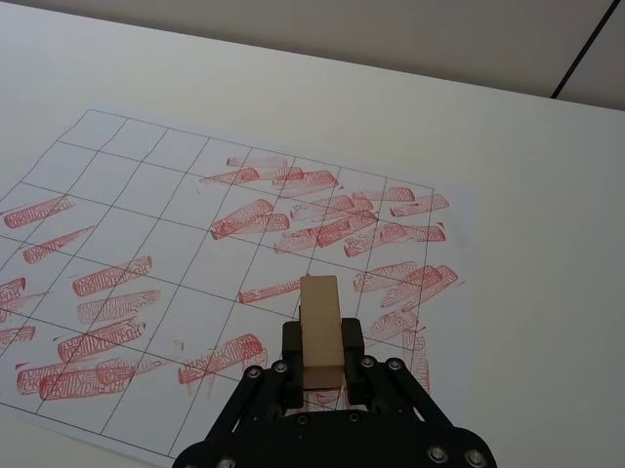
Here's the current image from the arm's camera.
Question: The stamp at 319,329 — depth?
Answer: 6.3 inches.

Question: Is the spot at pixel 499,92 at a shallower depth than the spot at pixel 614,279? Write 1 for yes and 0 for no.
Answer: 0

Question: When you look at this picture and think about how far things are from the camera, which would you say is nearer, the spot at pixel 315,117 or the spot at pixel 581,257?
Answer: The spot at pixel 581,257.

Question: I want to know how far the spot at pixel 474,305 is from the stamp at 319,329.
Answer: 4.2 inches.

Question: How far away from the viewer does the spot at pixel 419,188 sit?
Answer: 10.3 inches.

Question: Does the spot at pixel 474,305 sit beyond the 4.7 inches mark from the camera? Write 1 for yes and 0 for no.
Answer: 1

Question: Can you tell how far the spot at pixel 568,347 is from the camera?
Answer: 8.2 inches.

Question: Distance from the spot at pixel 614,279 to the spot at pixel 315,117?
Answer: 8.8 inches.

